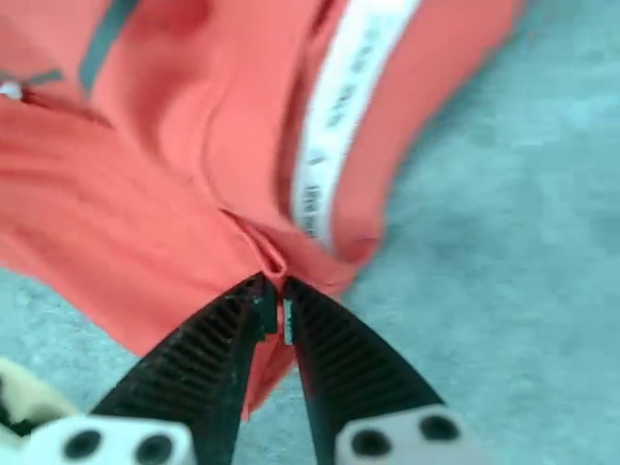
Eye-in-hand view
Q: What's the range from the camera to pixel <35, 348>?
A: ~8.5in.
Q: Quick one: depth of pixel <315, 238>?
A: ~5.5in.
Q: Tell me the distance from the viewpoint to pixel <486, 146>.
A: ~5.2in.
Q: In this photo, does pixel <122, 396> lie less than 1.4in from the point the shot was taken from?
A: No.
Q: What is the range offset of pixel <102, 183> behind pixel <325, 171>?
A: ~1.2in.
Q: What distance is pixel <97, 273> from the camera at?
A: ~6.5in.
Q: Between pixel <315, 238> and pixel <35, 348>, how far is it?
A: ~6.5in.
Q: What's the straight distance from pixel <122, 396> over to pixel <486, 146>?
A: ~4.6in.
